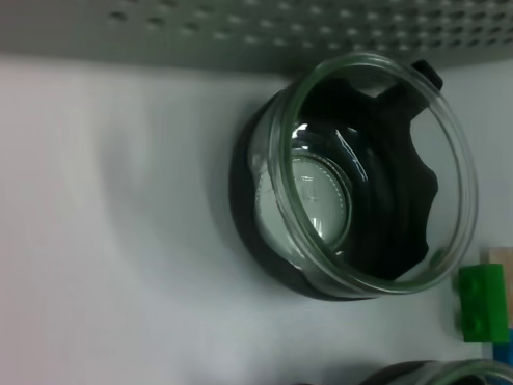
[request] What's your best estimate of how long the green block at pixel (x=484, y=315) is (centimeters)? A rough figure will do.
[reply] Roughly 3 cm.
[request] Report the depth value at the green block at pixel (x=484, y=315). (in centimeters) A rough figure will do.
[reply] 25 cm, roughly.
